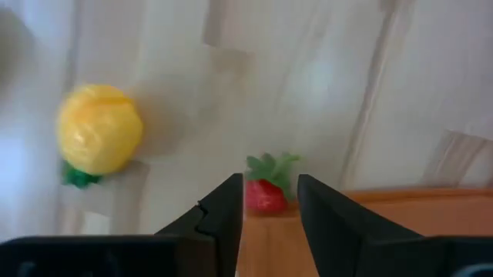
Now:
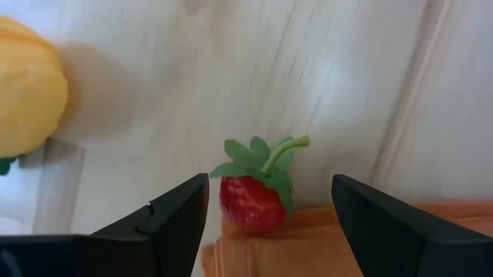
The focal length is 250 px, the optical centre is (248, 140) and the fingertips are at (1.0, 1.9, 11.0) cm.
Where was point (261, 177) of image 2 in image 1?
[271, 179]
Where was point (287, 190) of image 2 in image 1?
[287, 187]
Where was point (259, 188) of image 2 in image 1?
[269, 186]
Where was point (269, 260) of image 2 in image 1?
[275, 234]
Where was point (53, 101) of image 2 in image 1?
[133, 136]
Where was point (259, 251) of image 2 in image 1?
[271, 226]
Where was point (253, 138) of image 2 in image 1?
[264, 154]
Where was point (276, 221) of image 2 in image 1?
[281, 207]
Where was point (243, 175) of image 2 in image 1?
[259, 178]
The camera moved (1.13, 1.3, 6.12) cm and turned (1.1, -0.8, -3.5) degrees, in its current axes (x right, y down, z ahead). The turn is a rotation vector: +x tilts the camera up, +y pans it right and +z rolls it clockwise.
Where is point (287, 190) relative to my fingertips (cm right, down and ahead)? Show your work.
In image 1: (287, 187)
Lens distortion: small
Corrected for the turn = (287, 187) rotated by (-1.1, 0.8, 3.5) degrees = (288, 195)
Disparity in y = 195 − 190 = 5 px, too small to triangulate
Depth ≈ 9.9 cm
Right of the camera = (x − centre x) × depth ÷ focal length = (287 − 248) × 9.9 ÷ 250 = 1.5 cm
Down from the camera = (y − centre y) × depth ÷ focal length = (190 − 140) × 9.9 ÷ 250 = 2.0 cm
From the fingertips = (right, down, depth) − fingertips = (1.5, 2.0, 9.9) − (1.0, 1.9, 11.0) = (0.5, 0.1, -1.1) cm
Is that point where the fingertips would close? yes
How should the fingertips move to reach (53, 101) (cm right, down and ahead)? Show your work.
In image 1: (133, 136)
Lens distortion: small
Corrected for the turn = (133, 136) rotated by (-1.1, 0.8, 3.5) degrees = (138, 134)
Disparity in x = 138 − 53 = 85 px
Pixels from centre = 138 − 248 = -110 px
Depth = (focal length × move right − pixels from centre × move ahead) ÷ disparity = (250 × 1.13 − (-110) × 6.12) ÷ 85 = (282.5 − (-673.2)) ÷ 85 = 955.7 ÷ 85 = 11.2 cm
Right of the camera ≈ -8.9 cm
Down from the camera ≈ -1.8 cm
From the fingertips = (right, down, depth) − fingertips = (-8.9, -1.8, 11.2) − (1.0, 1.9, 11.0) = (-9.9, -3.7, 0.2) cm
Is that point where the fingertips would close? no
